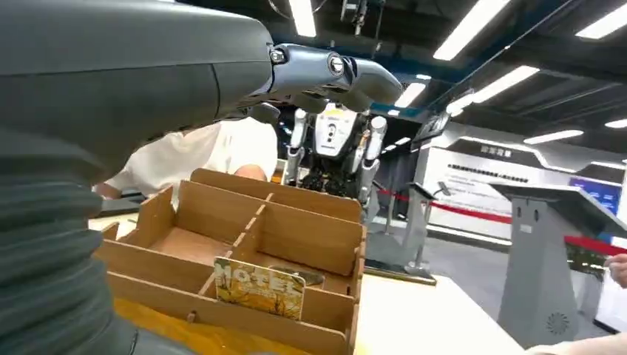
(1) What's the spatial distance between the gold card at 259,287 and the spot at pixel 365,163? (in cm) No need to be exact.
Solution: about 207 cm
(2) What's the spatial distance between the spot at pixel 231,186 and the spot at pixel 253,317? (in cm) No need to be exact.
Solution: about 19 cm
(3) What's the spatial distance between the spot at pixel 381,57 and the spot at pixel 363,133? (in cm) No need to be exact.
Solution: about 290 cm
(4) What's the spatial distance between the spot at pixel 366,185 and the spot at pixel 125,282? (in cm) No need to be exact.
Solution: about 208 cm
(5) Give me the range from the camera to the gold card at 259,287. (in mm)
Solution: about 165 mm
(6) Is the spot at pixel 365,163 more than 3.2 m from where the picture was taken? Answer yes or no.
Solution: no
